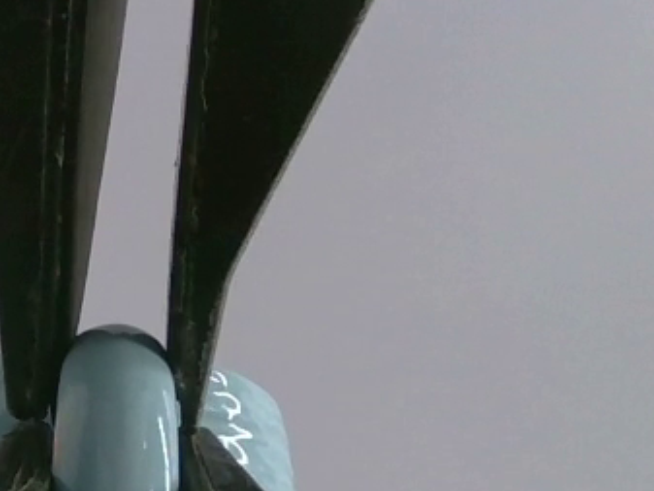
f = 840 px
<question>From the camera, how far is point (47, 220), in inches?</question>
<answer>4.6 inches</answer>
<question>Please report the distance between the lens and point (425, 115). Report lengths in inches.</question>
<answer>29.3 inches</answer>
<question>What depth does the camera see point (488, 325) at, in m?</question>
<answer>0.764 metres</answer>
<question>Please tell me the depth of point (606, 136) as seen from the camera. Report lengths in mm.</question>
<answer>767 millimetres</answer>
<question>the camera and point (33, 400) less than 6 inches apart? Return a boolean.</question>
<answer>true</answer>
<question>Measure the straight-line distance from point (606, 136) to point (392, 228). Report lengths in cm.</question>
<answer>18.5 centimetres</answer>
